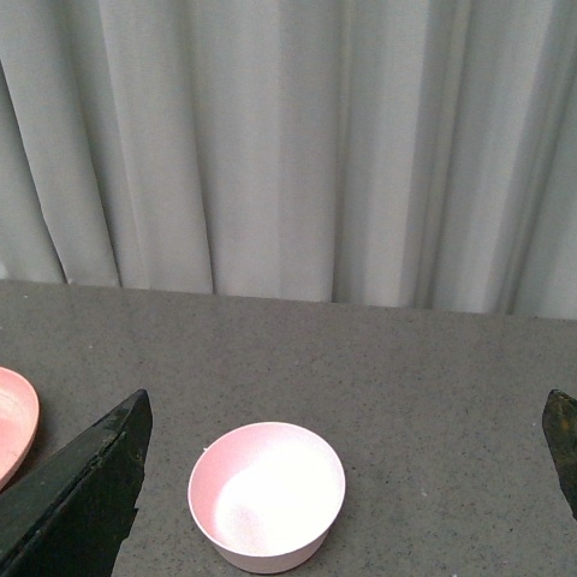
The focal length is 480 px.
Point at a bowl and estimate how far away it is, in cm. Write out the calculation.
Position in the image: (267, 486)
Endpoints: (216, 441), (320, 545)
Size in pixels = sqrt((320 - 216)^2 + (545 - 441)^2) = 147 px
Actual size: about 12.2 cm
Distance = focal length * actual size / size in pixels = 480 * 12.2 / 147 = 39.8 cm
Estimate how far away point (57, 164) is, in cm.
59.5
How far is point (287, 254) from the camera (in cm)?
65.3
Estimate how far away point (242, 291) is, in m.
0.698
